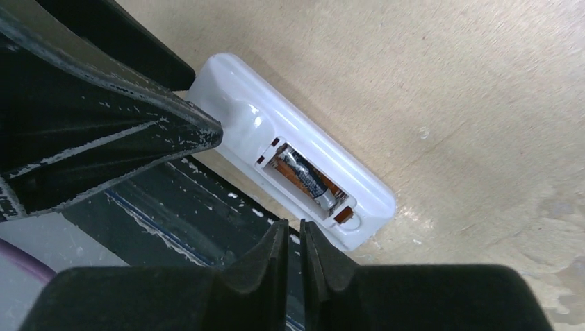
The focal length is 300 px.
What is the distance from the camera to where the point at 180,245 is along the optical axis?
8.80 inches

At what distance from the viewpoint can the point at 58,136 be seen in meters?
0.101

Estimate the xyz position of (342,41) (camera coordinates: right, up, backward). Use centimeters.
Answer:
(2.6, 6.6, -16.0)

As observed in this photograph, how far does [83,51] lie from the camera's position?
0.086m

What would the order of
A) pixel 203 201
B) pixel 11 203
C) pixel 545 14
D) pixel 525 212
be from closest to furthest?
1. pixel 11 203
2. pixel 545 14
3. pixel 525 212
4. pixel 203 201

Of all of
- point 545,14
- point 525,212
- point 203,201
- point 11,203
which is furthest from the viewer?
point 203,201

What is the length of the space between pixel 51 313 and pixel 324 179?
14.4 centimetres

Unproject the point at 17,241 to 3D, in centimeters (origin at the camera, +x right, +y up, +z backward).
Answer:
(-24.6, -6.8, -27.1)

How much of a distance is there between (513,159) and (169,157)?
17.2cm

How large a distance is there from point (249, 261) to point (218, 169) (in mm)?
123

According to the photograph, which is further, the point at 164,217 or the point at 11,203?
the point at 164,217

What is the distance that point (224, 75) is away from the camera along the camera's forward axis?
0.533ft

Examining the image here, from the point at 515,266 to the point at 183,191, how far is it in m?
0.215

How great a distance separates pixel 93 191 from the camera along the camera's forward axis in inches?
4.66

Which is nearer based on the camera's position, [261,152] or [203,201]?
[261,152]

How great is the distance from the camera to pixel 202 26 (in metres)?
0.177

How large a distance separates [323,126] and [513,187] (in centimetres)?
10.8

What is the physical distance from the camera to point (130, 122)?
4.46 inches

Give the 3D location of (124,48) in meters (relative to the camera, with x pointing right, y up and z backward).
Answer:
(-0.077, 0.053, -0.139)

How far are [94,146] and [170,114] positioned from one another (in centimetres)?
3.0

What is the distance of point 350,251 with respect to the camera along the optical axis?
196mm

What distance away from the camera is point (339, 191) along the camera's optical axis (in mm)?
167

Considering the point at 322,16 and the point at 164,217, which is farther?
the point at 164,217
